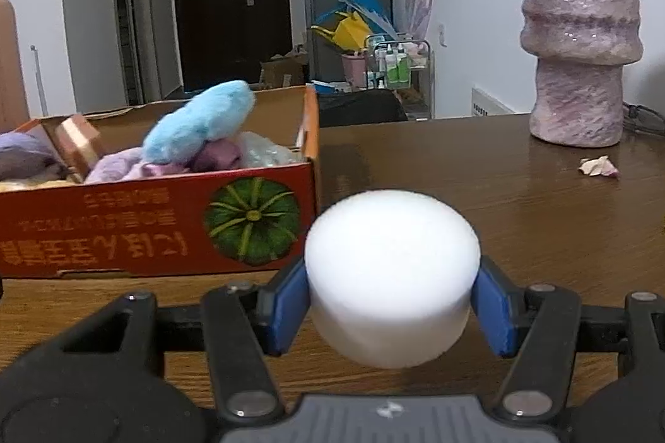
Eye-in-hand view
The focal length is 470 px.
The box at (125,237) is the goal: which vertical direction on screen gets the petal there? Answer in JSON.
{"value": "down"}
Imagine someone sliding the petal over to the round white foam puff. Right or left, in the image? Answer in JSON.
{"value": "left"}
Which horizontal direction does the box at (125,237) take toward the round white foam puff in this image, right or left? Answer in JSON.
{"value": "right"}
